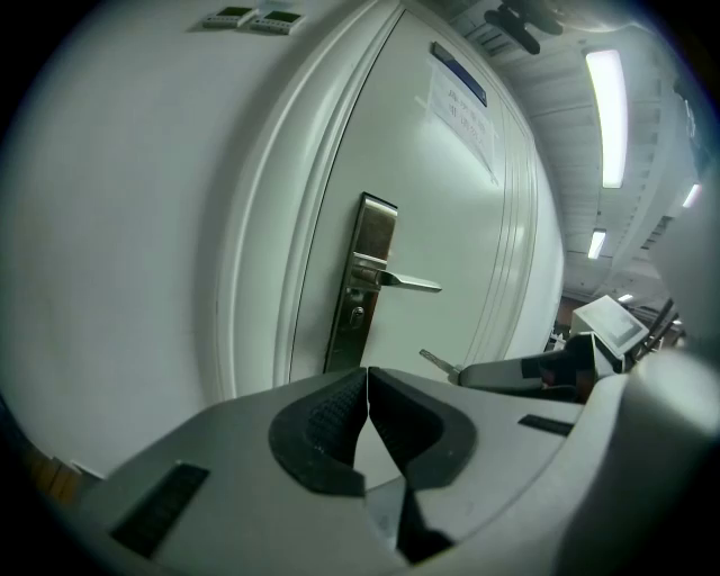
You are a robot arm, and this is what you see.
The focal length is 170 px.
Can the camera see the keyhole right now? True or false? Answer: true
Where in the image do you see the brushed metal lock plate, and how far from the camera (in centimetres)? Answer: 363,281, 27.4 cm
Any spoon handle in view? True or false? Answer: false
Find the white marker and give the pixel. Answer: No white marker in view, so I can't say.
